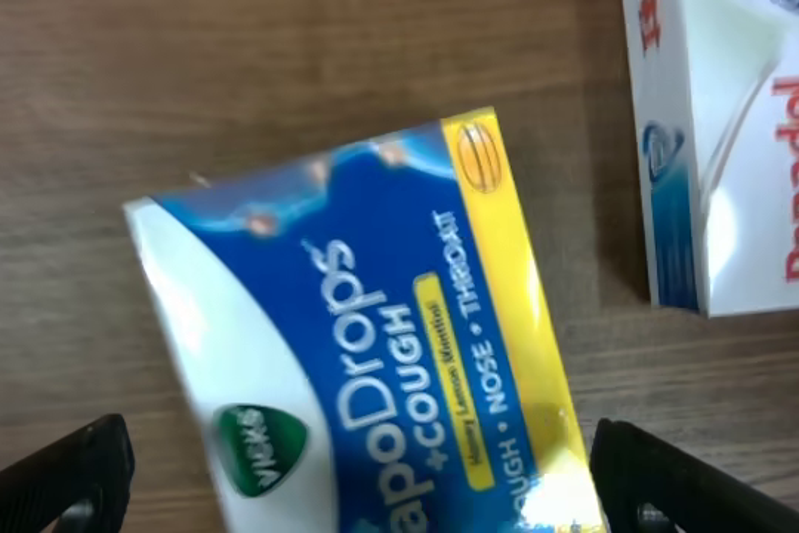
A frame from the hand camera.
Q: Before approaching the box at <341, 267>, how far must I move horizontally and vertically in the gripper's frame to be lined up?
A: It's 7mm left and 30mm up.
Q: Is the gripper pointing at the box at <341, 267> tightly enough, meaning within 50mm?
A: yes
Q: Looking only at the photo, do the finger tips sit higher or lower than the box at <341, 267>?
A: The finger tips are lower in the photo.
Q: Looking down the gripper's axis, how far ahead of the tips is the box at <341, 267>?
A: It's 16mm.
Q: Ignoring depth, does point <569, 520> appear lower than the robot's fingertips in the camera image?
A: Yes.
